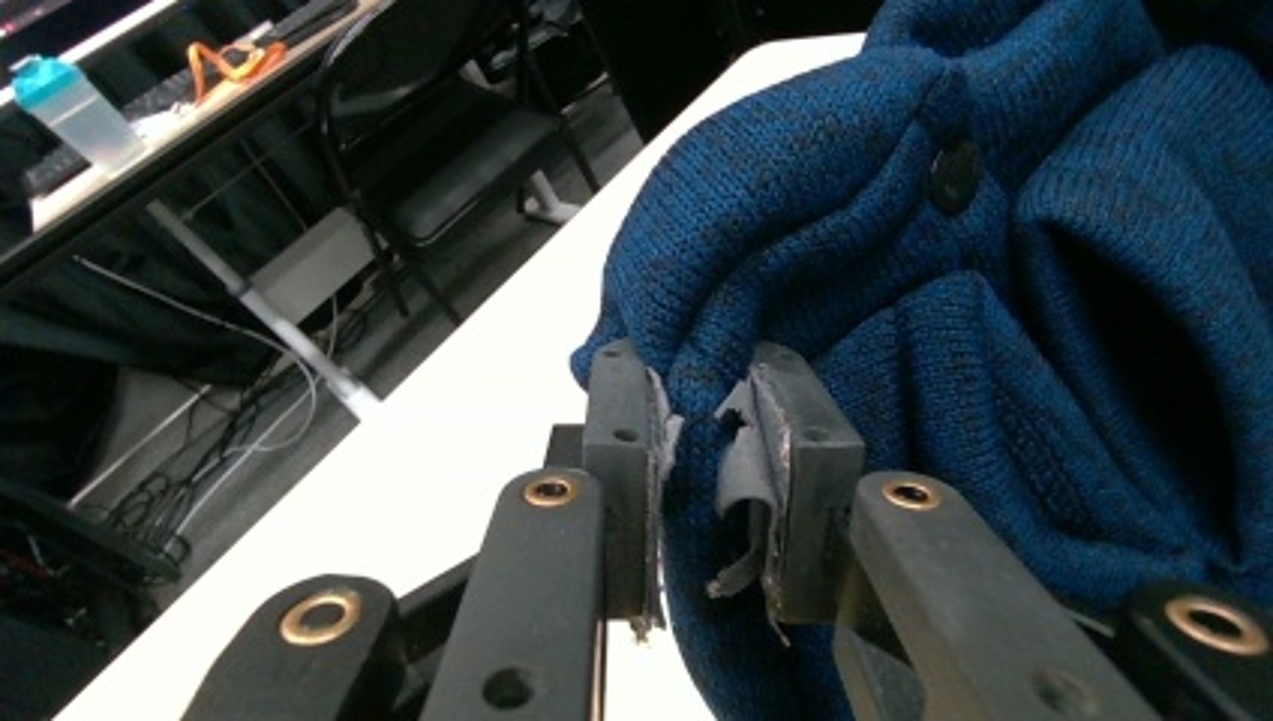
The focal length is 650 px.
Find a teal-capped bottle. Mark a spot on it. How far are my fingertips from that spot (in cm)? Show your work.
Where the fingertips would meet: at (692, 404), depth ≈ 11.4 cm
Teal-capped bottle: at (67, 106), depth ≈ 91.5 cm
Forward = object depth − fingertip depth = 91.5 − 11.4 = 80.1 cm
Right of the fingertips ≈ -81.4 cm
Down from the fingertips ≈ -36.7 cm
Distance = √(forward² + right² + down²) = √(80.1² + (-81.4)² + (-36.7)²) = 120.0 cm
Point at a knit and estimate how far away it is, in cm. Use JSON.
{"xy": [962, 316], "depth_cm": 9.1}
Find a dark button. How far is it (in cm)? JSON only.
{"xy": [953, 172], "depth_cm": 9.4}
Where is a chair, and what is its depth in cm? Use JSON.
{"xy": [448, 142], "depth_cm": 130.0}
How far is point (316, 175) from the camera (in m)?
1.88
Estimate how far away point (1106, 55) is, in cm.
11.3
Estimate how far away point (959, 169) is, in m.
0.10
